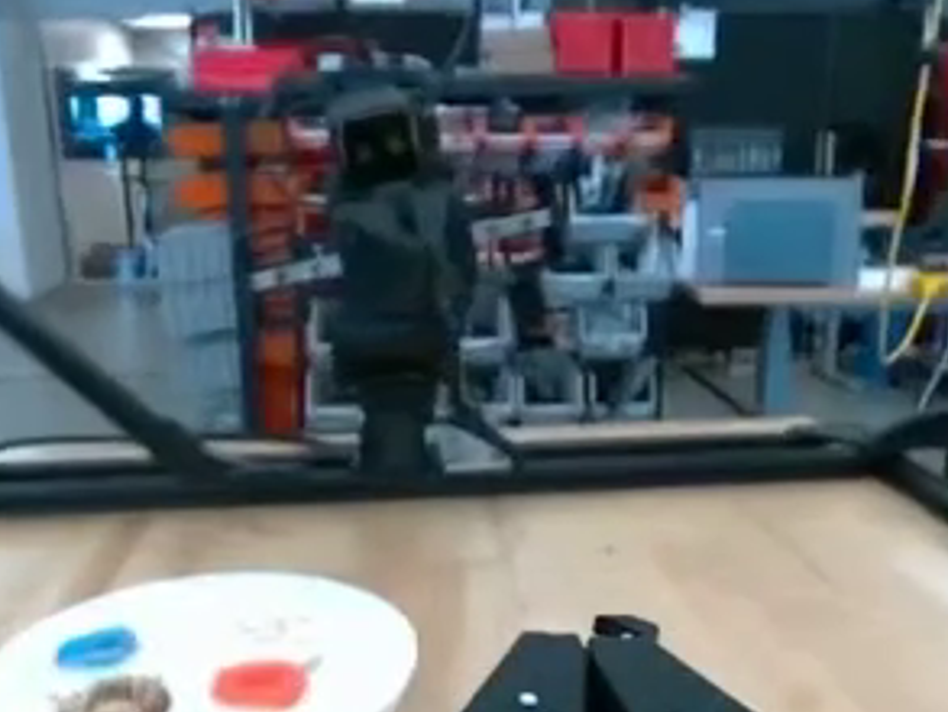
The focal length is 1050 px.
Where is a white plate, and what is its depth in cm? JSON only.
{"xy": [202, 619], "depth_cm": 53.4}
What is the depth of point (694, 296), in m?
2.320
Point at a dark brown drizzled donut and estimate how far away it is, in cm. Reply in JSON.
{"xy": [124, 703], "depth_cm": 44.5}
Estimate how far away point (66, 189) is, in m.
4.724
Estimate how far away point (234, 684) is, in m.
0.448
